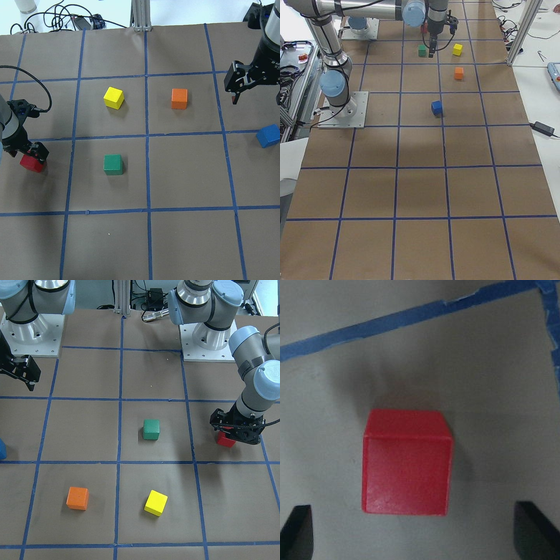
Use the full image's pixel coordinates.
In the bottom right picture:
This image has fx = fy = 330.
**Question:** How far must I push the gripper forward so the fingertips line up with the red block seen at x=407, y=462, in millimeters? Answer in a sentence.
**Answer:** Moving straight along its axis, the tool tip reaches the level of the red block seen at x=407, y=462 after 25 millimeters.

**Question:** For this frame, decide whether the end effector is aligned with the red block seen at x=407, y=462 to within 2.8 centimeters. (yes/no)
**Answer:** Yes.

